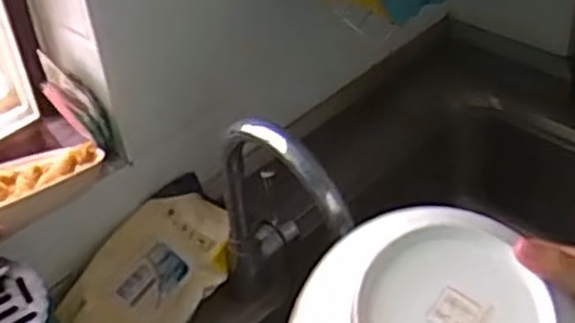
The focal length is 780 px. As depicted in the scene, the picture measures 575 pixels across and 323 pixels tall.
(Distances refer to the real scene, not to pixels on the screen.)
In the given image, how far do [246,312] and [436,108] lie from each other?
0.443 meters

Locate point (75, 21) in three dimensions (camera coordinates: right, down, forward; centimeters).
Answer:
(-20.6, -13.7, 75.1)

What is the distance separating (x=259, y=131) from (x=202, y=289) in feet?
0.817

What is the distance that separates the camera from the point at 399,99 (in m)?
1.135

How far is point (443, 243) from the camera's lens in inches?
19.55

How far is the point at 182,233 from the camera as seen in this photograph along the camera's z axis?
2.832ft

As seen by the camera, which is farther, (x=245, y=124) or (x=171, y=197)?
(x=171, y=197)

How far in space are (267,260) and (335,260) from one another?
14.69 inches

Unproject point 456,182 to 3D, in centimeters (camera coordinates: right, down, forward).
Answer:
(23.8, 2.9, 109.2)

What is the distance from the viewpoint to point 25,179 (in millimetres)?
793

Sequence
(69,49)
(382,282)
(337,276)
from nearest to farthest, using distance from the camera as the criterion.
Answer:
(382,282) < (337,276) < (69,49)

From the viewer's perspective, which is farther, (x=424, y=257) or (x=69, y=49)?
(x=69, y=49)

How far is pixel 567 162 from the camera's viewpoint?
3.476ft

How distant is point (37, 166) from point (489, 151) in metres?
0.623

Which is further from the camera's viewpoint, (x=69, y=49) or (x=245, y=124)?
(x=69, y=49)

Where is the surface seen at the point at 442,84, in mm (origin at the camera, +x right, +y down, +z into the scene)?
(231, -116, 1147)

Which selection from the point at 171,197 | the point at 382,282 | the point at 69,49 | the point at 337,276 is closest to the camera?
the point at 382,282

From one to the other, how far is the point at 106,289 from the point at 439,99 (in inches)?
22.40

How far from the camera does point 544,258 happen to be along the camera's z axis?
18.96 inches

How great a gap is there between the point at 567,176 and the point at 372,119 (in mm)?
279

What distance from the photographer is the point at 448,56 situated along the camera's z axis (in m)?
1.169

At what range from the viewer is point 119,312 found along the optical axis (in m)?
0.811

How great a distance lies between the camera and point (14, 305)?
2.065 ft
